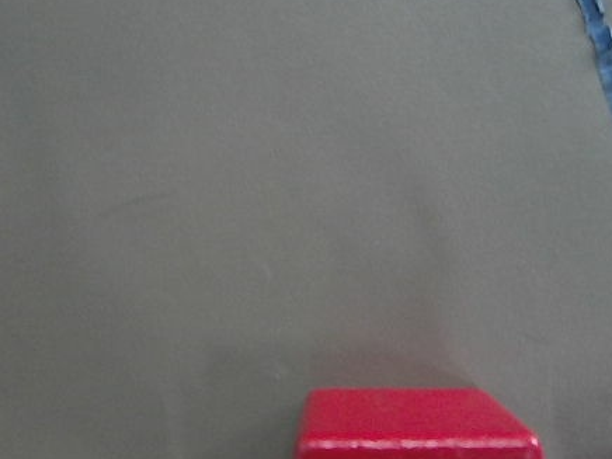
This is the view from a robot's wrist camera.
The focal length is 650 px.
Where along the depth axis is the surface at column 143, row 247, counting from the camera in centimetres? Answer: 18.5 centimeters
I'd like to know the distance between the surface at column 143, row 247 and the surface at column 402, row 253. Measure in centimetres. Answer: 7.2 centimeters
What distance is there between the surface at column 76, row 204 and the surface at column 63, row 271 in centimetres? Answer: 1.9 centimeters
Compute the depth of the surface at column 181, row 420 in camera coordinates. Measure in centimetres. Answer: 18.2 centimeters
